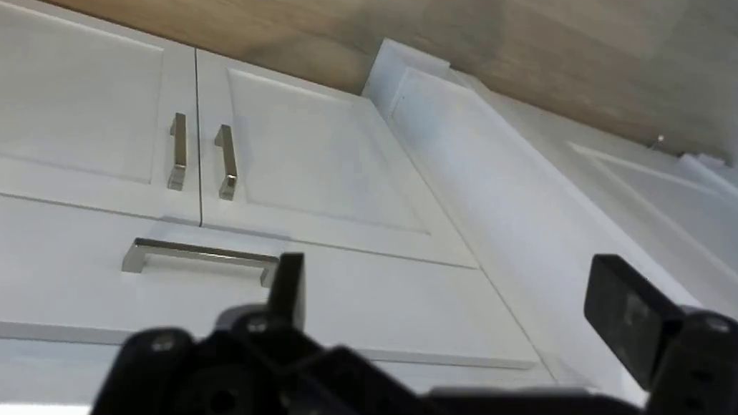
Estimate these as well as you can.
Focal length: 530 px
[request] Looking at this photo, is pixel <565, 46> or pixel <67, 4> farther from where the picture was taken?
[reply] Pixel <565, 46>.
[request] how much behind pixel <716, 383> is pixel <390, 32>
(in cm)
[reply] 110.9 cm.
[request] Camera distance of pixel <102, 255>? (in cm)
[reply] Pixel <102, 255> sits about 47.3 cm away.
